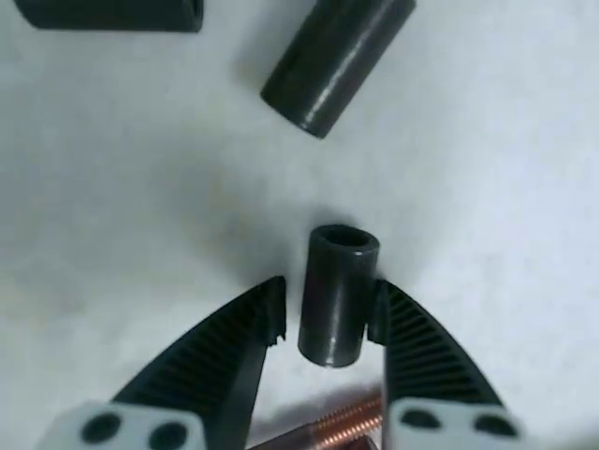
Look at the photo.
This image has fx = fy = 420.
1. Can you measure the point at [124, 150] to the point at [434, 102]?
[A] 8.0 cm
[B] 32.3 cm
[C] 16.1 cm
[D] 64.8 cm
A
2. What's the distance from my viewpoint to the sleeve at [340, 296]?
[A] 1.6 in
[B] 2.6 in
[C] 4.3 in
C
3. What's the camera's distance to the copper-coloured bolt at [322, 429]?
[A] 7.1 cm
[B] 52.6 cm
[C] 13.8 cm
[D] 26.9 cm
C
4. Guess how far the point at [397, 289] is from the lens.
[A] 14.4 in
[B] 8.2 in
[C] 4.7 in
C
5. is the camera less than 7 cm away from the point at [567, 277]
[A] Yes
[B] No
B
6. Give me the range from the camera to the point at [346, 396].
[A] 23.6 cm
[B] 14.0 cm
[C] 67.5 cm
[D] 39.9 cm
B
